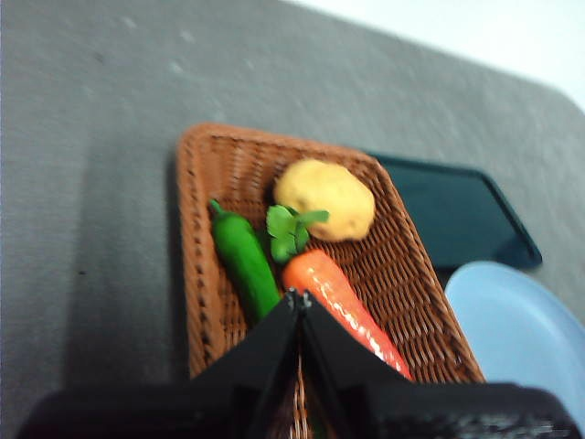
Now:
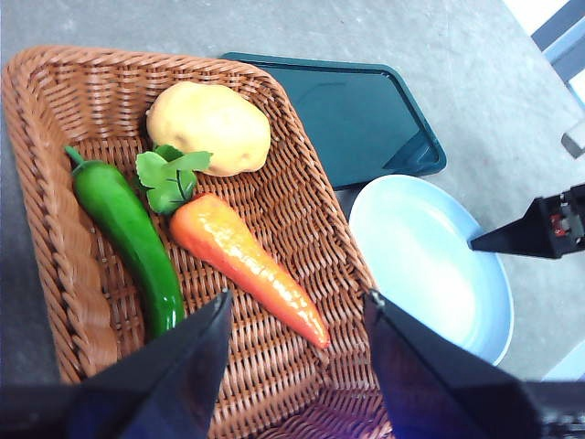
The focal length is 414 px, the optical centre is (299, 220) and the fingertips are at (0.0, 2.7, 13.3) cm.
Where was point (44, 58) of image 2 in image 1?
[208, 130]
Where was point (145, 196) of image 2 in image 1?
[268, 244]
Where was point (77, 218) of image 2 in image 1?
[212, 255]
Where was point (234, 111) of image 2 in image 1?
[347, 184]
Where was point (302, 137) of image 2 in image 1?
[403, 213]
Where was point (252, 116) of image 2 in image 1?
[361, 191]
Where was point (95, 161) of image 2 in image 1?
[231, 212]
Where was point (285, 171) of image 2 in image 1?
[385, 243]
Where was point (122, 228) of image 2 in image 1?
[247, 268]
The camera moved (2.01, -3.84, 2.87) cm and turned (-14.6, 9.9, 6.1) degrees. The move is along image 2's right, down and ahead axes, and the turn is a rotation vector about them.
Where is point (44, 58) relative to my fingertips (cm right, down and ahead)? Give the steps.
Match in image 1: (208, 130)
Lens distortion: small
Corrected for the turn = (208, 130) rotated by (14.6, -9.9, -6.1) degrees = (99, 17)
Disparity in x = 99 - 44 = 55 px
Pixels from centre = 99 - 299 = -200 px
Depth = (focal length × move right - pixels from centre × move ahead) / disparity = (414 × 2.01 - (-200) × 2.87) / 55 = (832.14 - (-574)) / 55 = 1406.14 / 55 = 25.6 cm
Right of the camera = (x - centre x) × depth / focal length = (44 - 299) × 25.6 / 414 = -15.8 cm
Down from the camera = (y - centre y) × depth / focal length = (58 - 220) × 25.6 / 414 = -10.0 cm
From the fingertips = (right, down, depth) - fingertips = (-15.8, -10.0, 25.6) - (0.0, 2.7, 13.3) = (-15.8, -12.7, 12.3) cm
Between the fingers? no
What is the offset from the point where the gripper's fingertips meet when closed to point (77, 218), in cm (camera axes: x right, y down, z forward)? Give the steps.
Match in image 1: (212, 255)
Lens distortion: small
Corrected for the turn = (212, 255) rotated by (14.6, -9.9, -6.1) degrees = (131, 161)
Disparity in y = 161 - 218 = -57 px
Pixels from centre = 161 - 220 = -59 px
Depth = (focal length × move down - pixels from centre × move ahead) / disparity = (414 × (-3.84) - (-59) × 2.87) / (-57) = (-1589.76 - (-169.33)) / (-57) = -1420.43 / (-57) = 24.9 cm
Right of the camera = (x - centre x) × depth / focal length = (77 - 299) × 24.9 / 414 = -13.4 cm
Down from the camera = (y - centre y) × depth / focal length = (218 - 220) × 24.9 / 414 = -0.1 cm
From the fingertips = (right, down, depth) - fingertips = (-13.4, -0.1, 24.9) - (0.0, 2.7, 13.3) = (-13.4, -2.8, 11.6) cm
Between the fingers? no
